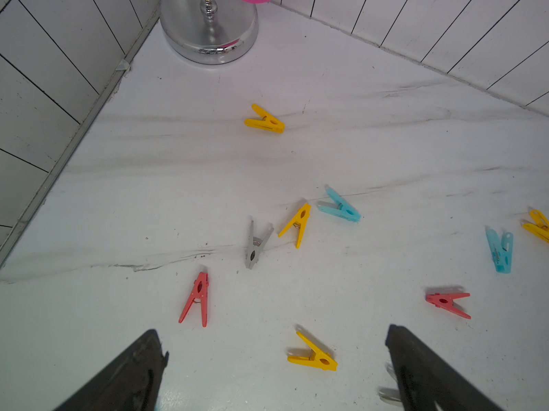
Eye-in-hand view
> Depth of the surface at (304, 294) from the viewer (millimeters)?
287 mm
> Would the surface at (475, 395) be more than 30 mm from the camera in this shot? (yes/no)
yes
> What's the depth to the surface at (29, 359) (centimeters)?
23 cm
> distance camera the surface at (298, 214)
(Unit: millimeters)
300 mm
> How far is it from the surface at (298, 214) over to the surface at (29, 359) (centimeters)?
33 cm
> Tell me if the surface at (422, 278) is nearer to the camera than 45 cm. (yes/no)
yes
